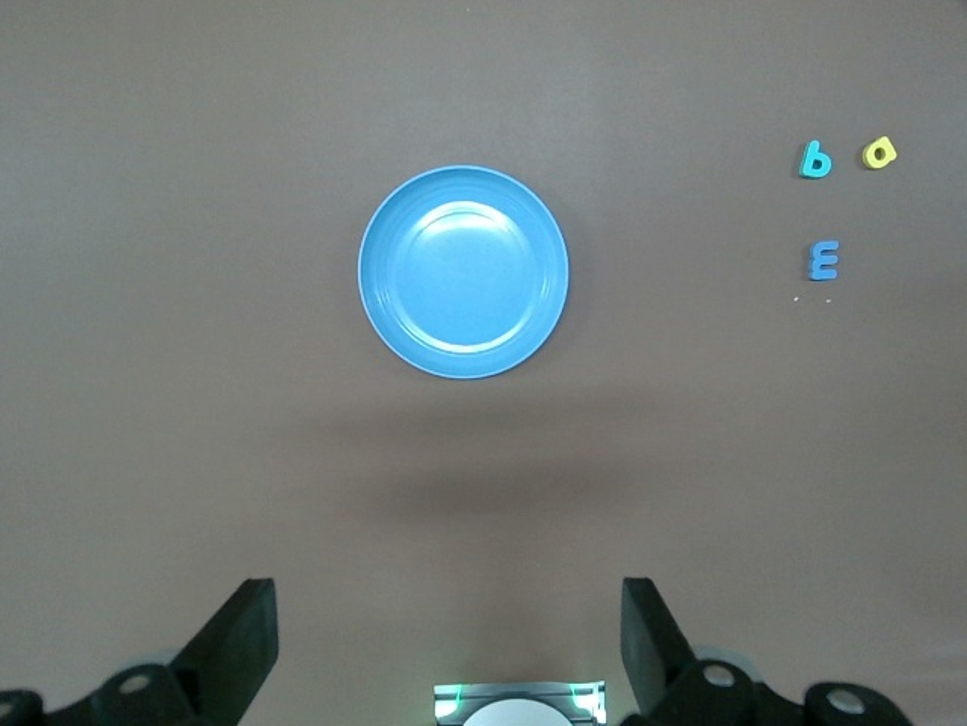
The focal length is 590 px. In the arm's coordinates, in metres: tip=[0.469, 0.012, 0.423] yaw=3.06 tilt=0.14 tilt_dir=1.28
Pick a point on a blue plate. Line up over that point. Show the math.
Blue plate: at (461, 253)
Where the gripper would land: (489, 336)
Offset right in the image ≈ -0.026 m
Offset up in the image ≈ 0.080 m
Image right, in the arm's axes = (cos(yaw), sin(yaw)) = (cos(3.06), sin(3.06)) = (-0.997, 0.082)
Image up, in the arm's axes = (-sin(yaw), cos(yaw)) = (-0.082, -0.997)
Move = offset right · image right + offset up · image up = -0.026 · (-0.997, 0.082) + 0.080 · (-0.082, -0.997) = (0.019, -0.082) m
Goal = tip + move = (0.469, 0.012) + (0.019, -0.082) = (0.488, -0.070) m
Distance to move = √(0.019² + (-0.082)²) = 0.084 m
Lined up to begin with (within 0.02 m)? 0.084 ≥ 0.02, so no
